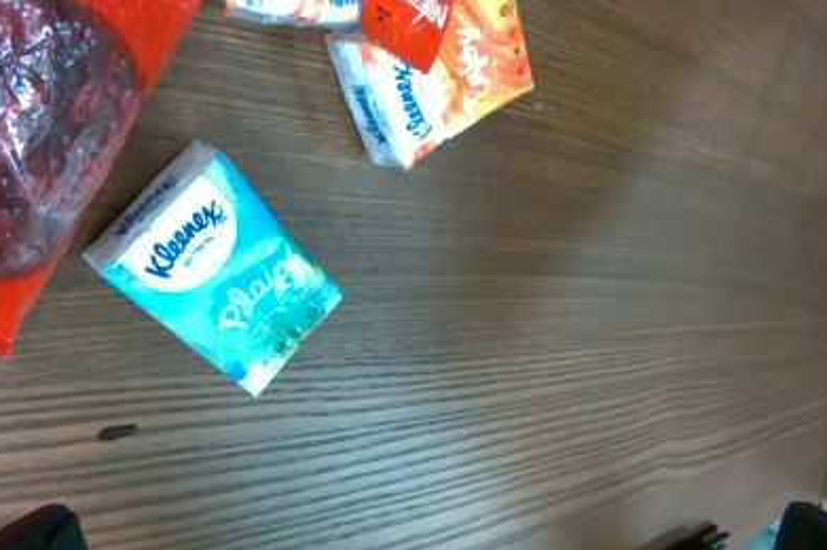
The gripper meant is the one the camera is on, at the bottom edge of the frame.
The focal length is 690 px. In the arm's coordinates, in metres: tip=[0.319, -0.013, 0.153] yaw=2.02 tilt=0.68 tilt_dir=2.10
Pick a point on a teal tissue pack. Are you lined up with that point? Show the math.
Teal tissue pack: pixel (197, 252)
Going straight down, the gripper lands at: (116, 259)
Offset right in the picture ≈ 0.022 m
Offset up in the picture ≈ -0.002 m
Picture right, in the arm's axes = (cos(yaw), sin(yaw)) = (cos(2.02), sin(2.02)) = (-0.434, 0.901)
Picture up, in the arm's axes = (-sin(yaw), cos(yaw)) = (-0.901, -0.434)
Move = offset right · picture right + offset up · picture up = 0.022 · (-0.434, 0.901) + (-0.002) · (-0.901, -0.434) = (-0.008, 0.021) m
New position = tip + move = (0.319, -0.013) + (-0.008, 0.021) = (0.311, 0.008) m
Distance to move = √((-0.008)² + 0.021²) = 0.022 m
Lined up (within 0.02 m)? 0.022 ≥ 0.02, so no
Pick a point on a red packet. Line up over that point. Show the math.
Red packet: pixel (409, 7)
Going straight down, the gripper lands at: (116, 259)
Offset right in the picture ≈ 0.102 m
Offset up in the picture ≈ 0.069 m
Picture right, in the arm's axes = (cos(yaw), sin(yaw)) = (cos(2.02), sin(2.02)) = (-0.434, 0.901)
Picture up, in the arm's axes = (-sin(yaw), cos(yaw)) = (-0.901, -0.434)
Move = offset right · picture right + offset up · picture up = 0.102 · (-0.434, 0.901) + 0.069 · (-0.901, -0.434) = (-0.106, 0.062) m
New position = tip + move = (0.319, -0.013) + (-0.106, 0.062) = (0.213, 0.049) m
Distance to move = √((-0.106)² + 0.062²) = 0.123 m
Lined up to begin with (within 0.02 m)? 0.123 ≥ 0.02, so no
